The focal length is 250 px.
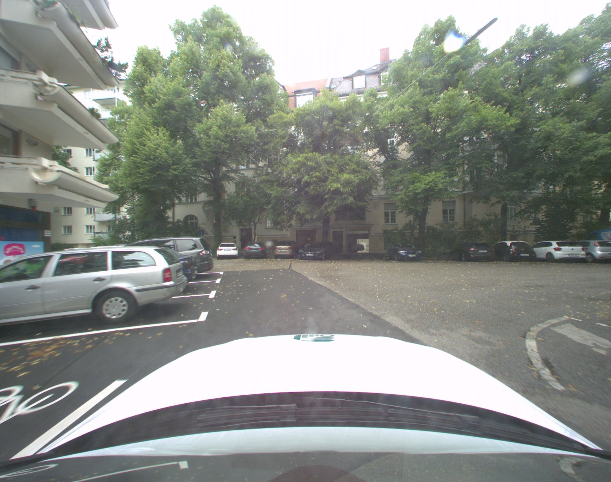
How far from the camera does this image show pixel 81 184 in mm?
9431

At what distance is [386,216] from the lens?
2837 centimetres

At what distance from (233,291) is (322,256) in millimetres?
11876

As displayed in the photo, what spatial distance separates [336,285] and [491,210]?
80.1 ft

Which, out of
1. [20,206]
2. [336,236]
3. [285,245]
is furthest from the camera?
[336,236]

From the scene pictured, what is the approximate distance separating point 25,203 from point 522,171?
26.2 m

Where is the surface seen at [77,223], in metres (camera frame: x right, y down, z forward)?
(-32.56, -2.51, 36.62)

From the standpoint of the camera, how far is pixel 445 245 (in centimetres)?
2199

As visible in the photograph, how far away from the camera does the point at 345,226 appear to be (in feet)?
95.2

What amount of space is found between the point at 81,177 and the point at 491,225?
26.4m

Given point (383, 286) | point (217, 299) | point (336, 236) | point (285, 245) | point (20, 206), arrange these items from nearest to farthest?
point (217, 299) < point (383, 286) < point (20, 206) < point (285, 245) < point (336, 236)

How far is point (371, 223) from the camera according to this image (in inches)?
1121

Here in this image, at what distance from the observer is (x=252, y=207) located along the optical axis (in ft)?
71.9

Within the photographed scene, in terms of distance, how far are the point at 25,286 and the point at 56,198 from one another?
21.5 ft

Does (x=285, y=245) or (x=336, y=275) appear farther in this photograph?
(x=285, y=245)

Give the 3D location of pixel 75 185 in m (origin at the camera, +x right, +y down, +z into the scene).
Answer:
(-8.31, -1.98, 9.22)

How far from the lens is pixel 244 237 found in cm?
3284

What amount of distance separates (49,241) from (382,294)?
13.1 metres

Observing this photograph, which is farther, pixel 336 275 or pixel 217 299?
pixel 336 275

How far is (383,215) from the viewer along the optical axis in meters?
28.2

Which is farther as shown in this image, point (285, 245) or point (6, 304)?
point (285, 245)

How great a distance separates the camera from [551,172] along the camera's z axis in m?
15.5

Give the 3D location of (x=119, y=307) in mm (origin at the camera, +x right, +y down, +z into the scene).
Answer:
(-3535, 1257, 4866)
